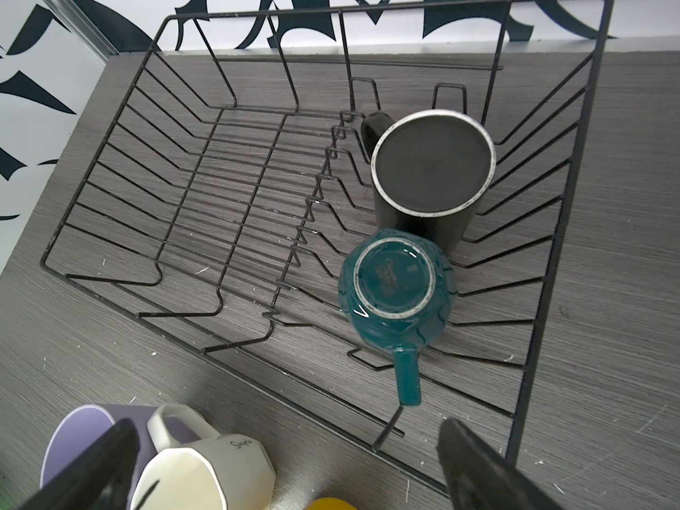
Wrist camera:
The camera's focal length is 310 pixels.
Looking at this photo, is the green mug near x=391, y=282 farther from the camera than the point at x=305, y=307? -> no
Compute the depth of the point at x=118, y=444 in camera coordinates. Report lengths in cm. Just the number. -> 7.4
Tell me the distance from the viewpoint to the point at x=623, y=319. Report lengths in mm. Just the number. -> 293
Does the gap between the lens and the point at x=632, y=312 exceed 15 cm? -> yes
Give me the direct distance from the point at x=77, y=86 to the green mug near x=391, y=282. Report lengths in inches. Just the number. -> 29.3
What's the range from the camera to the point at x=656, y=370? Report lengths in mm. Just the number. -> 279
